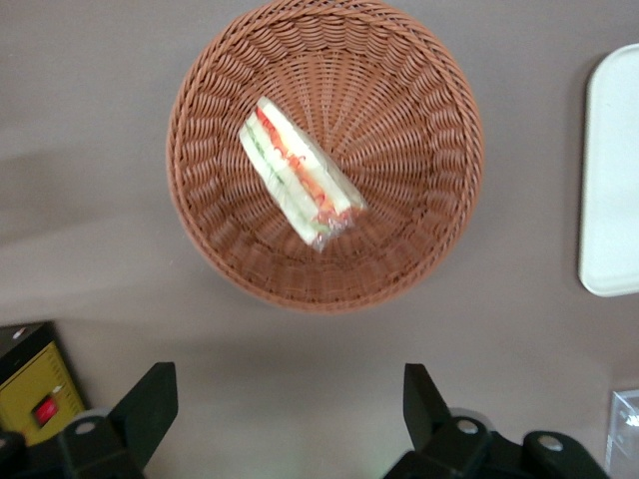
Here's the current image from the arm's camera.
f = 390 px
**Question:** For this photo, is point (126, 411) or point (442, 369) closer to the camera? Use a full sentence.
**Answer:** Of point (126, 411) and point (442, 369), the shallower in depth is point (126, 411).

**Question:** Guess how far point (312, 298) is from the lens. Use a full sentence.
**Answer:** The depth at point (312, 298) is 41.1 centimetres.

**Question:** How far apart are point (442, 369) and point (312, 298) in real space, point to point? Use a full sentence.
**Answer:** The distance of point (442, 369) from point (312, 298) is about 21.3 centimetres.

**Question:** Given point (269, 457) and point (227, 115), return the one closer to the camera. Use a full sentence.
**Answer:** Between point (227, 115) and point (269, 457), the nearer to the camera turns out to be point (227, 115).

